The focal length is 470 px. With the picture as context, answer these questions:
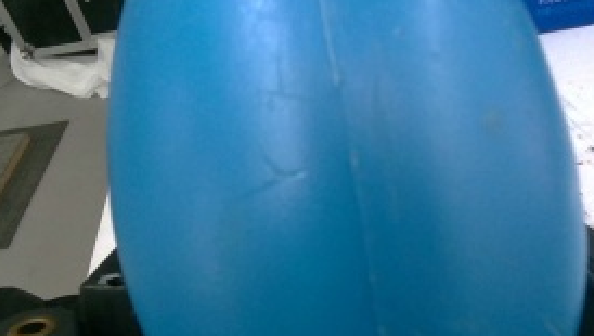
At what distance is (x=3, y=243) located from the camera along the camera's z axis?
1238mm

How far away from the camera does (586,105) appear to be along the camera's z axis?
30.4 cm

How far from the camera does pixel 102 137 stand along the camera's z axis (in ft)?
5.129

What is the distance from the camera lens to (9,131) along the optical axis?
5.499 feet

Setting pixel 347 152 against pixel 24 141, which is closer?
pixel 347 152

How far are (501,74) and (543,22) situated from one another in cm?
39.0

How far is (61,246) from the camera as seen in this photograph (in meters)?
1.203

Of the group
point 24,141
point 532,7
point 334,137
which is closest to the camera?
point 334,137

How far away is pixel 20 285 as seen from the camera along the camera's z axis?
112.2 centimetres

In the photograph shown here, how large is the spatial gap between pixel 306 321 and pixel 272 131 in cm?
1.8

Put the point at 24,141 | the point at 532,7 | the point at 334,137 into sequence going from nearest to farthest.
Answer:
the point at 334,137 < the point at 532,7 < the point at 24,141

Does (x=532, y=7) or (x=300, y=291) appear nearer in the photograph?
(x=300, y=291)

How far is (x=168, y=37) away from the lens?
4.8 cm

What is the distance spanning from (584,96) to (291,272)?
0.336 m

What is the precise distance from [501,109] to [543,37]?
0.390 metres

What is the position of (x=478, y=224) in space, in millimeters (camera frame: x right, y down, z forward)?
(17, 5, 44)

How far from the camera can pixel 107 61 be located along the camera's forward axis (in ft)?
5.885

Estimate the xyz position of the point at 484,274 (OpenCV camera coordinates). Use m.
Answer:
(0.018, 0.010, 0.044)

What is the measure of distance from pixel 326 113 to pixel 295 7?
0.034 ft

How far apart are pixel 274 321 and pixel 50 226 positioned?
4.573ft

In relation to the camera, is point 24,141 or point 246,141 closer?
point 246,141

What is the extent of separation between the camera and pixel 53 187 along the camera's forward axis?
4.578 ft

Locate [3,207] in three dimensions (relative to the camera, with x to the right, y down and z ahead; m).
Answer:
(-0.835, 0.112, 1.352)
